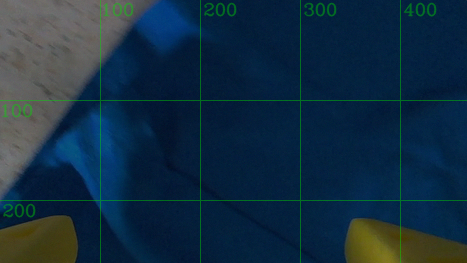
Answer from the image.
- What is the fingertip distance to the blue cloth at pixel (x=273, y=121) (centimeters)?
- 13.9 centimeters
